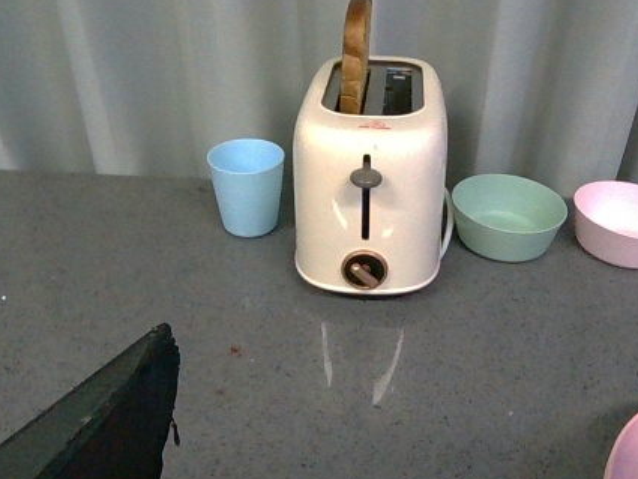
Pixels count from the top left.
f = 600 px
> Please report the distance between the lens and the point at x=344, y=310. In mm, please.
~552 mm
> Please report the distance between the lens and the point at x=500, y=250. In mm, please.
~599 mm
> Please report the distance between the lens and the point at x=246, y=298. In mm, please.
~569 mm
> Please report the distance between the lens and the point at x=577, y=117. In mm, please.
~660 mm
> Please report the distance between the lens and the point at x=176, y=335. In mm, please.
~527 mm
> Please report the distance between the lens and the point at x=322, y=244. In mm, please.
~521 mm
